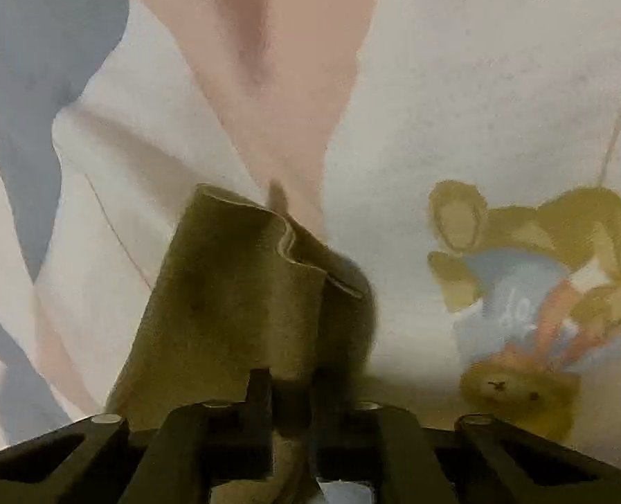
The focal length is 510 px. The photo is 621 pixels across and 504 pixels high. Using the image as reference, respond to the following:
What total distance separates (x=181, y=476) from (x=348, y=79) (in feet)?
0.28

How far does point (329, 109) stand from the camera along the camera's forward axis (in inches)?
4.43

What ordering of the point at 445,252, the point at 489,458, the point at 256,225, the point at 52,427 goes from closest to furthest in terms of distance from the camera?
the point at 489,458
the point at 445,252
the point at 256,225
the point at 52,427

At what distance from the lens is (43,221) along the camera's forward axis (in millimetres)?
182

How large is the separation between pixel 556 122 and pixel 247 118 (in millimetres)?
79

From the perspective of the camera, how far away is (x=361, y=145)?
0.11 m

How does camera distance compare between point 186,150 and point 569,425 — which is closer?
point 569,425

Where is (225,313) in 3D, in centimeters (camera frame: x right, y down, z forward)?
(-2.0, 1.5, 12.1)

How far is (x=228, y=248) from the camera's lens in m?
0.12

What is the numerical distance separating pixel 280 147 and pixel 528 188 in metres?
0.06

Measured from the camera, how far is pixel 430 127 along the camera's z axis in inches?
3.74

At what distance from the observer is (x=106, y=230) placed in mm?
158

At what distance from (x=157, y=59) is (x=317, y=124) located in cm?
6.4

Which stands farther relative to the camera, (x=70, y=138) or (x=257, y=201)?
(x=70, y=138)

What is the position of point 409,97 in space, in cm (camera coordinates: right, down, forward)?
(1.9, -3.0, 9.7)

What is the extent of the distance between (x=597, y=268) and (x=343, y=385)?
63 millimetres

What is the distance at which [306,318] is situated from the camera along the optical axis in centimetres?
11.5

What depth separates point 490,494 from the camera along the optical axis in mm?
70

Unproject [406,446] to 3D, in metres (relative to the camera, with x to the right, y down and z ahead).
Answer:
(0.016, 0.032, 0.080)

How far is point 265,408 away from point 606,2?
0.10 metres

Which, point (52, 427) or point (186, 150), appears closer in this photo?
point (186, 150)

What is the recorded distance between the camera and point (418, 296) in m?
0.11

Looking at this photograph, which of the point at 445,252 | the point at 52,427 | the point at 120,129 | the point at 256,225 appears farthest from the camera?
the point at 52,427
